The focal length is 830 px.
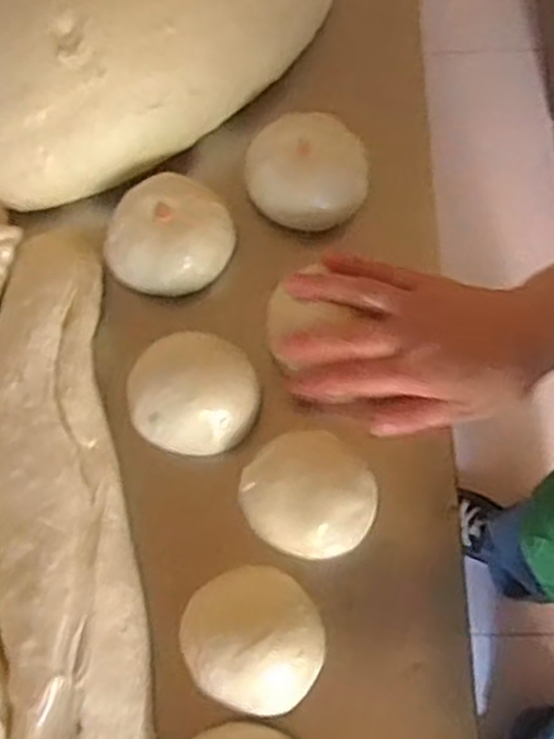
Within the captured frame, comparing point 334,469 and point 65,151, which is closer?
point 334,469

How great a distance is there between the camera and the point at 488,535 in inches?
46.63

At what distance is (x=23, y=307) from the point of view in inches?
20.78

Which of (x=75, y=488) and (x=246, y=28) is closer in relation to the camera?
(x=75, y=488)

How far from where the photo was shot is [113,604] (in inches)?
18.80

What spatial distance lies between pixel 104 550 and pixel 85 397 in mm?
96

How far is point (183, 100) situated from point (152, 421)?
0.696ft

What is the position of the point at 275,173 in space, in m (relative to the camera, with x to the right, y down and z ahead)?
(-0.001, -0.131, 0.547)

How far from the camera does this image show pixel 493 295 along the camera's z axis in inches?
19.90

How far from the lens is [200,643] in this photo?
464 millimetres

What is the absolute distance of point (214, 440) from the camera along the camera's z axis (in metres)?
0.512

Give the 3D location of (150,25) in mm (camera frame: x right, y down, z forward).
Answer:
(-83, -223, 529)

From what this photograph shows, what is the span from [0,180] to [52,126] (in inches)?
2.06

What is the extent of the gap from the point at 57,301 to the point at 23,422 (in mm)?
81

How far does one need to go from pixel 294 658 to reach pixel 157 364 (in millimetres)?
190

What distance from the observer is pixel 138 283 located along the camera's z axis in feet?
1.814

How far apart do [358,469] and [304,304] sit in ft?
0.344

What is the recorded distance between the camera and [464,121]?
141.6 centimetres

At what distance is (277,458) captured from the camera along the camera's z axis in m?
0.495

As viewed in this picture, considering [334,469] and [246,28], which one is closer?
[334,469]

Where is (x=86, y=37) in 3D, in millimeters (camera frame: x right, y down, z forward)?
(-122, -213, 522)
